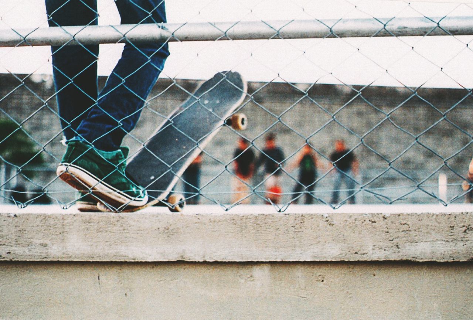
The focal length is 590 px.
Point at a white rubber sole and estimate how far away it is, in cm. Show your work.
Location: (96, 186)
Edges: (57, 169), (143, 204)
Size in pixels = √((143 − 57)² + (204 − 169)²) = 93 px
Real size ≈ 27.0 cm
Depth = focal length × real size / size in pixels = 590 × 27.0 / 93 = 171.3 cm
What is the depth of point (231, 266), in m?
1.645
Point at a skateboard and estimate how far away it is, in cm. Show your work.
Location: (184, 139)
Edges: (123, 210), (239, 74)
Size in pixels = √((239 − 123)² + (210 − 74)²) = 179 px
Real size ≈ 58.3 cm
Depth = focal length × real size / size in pixels = 590 × 58.3 / 179 = 192.2 cm
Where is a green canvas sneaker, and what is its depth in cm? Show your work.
Location: (100, 174)
Edges: (64, 153), (146, 201)
Size in pixels = √((146 − 64)² + (201 − 153)²) = 95 px
Real size ≈ 27.8 cm
Depth = focal length × real size / size in pixels = 590 × 27.8 / 95 = 172.7 cm
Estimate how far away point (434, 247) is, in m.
1.629
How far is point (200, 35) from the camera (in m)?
1.723
